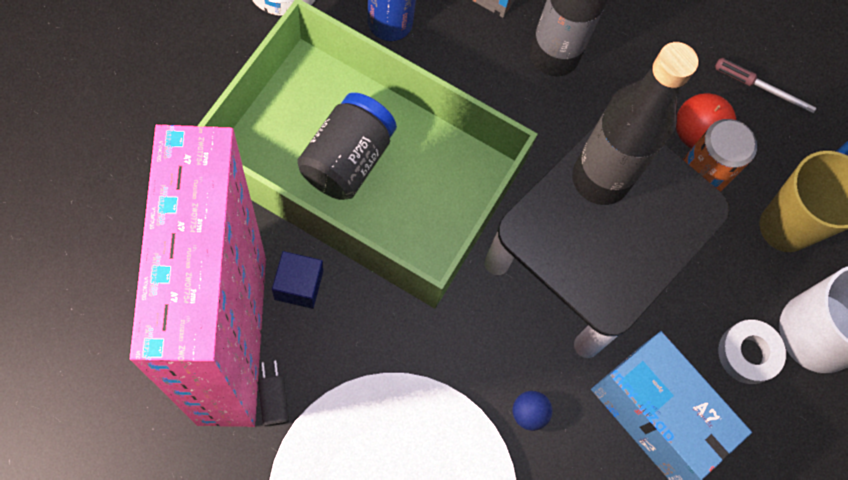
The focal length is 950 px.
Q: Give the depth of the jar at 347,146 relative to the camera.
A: Relative to the camera, the jar at 347,146 sits at a depth of 97.5 centimetres.
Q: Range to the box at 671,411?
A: The camera is separated from the box at 671,411 by 90.6 centimetres.
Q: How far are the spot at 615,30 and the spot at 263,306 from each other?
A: The spot at 263,306 lies at a distance from the spot at 615,30 of about 52.9 centimetres.
